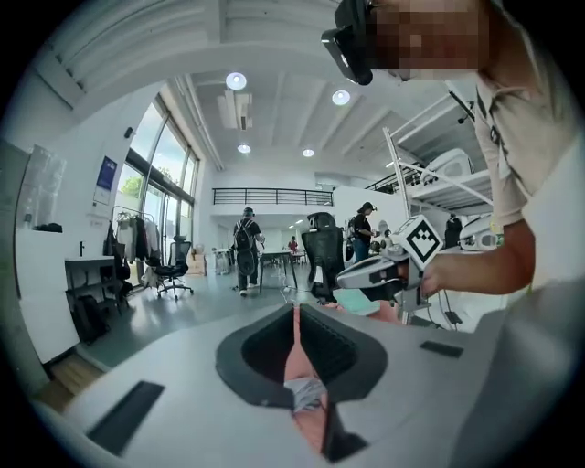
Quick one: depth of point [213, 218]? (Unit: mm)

About 6179 millimetres.

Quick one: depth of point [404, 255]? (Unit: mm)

About 193 millimetres.

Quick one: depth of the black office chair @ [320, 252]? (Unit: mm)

About 1385 millimetres.

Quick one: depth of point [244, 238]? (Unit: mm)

About 2506 millimetres.

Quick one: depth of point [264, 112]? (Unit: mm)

About 4146 millimetres.

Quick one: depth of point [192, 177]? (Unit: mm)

About 4593 millimetres.

